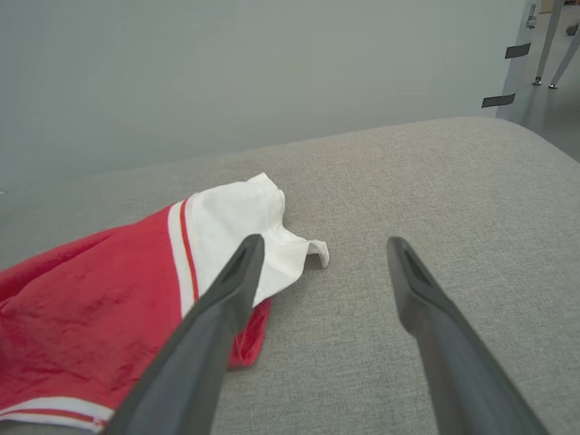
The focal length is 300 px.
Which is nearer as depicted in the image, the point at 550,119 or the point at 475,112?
the point at 475,112

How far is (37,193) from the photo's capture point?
424 mm

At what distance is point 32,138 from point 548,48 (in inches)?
82.52

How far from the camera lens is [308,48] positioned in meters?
0.516

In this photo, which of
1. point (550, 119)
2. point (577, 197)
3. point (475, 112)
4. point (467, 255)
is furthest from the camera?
point (550, 119)

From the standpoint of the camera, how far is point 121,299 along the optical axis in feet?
0.616

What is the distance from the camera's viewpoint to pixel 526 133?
0.362m

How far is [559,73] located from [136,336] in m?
1.995

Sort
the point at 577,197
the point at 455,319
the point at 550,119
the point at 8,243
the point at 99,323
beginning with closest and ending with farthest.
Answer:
the point at 455,319 → the point at 99,323 → the point at 577,197 → the point at 8,243 → the point at 550,119

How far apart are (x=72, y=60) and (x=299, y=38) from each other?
404 mm

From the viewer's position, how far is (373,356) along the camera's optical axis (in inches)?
7.07

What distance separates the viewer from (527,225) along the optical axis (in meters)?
0.234

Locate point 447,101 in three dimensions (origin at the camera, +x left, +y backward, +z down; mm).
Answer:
(-323, -577, -237)

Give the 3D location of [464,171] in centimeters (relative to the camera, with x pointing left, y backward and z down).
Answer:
(-18.5, -29.8, -4.8)

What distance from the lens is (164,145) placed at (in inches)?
25.62

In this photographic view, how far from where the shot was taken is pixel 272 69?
1.775 ft

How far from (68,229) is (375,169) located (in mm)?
340

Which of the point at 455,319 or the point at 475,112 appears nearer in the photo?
the point at 455,319

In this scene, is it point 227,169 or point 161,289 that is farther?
point 227,169

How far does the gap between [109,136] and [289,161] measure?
470 millimetres

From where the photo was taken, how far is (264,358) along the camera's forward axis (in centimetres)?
19.1

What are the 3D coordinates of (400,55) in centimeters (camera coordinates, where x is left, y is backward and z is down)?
(-20.2, -52.0, -29.5)

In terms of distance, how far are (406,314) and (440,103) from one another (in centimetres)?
62.4
